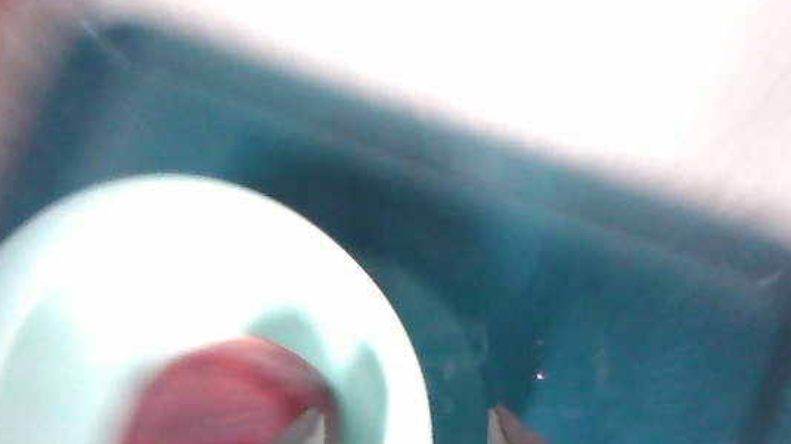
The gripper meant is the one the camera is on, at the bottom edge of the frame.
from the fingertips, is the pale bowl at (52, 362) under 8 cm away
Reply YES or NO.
NO
